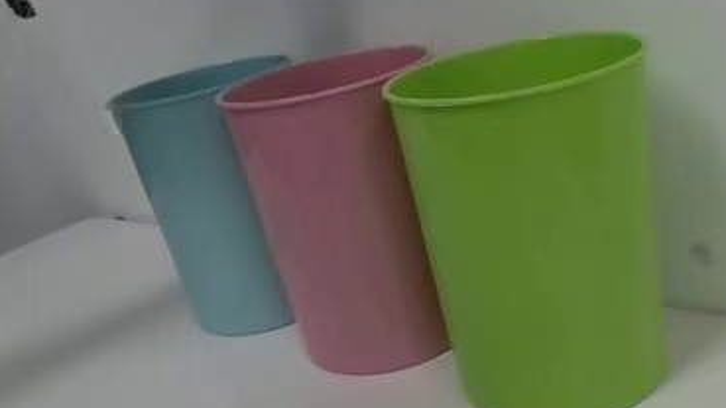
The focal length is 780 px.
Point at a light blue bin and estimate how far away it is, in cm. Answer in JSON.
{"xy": [178, 138], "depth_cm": 62.4}
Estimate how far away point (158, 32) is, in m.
0.870
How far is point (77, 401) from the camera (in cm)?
65.6
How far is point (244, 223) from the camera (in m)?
0.661
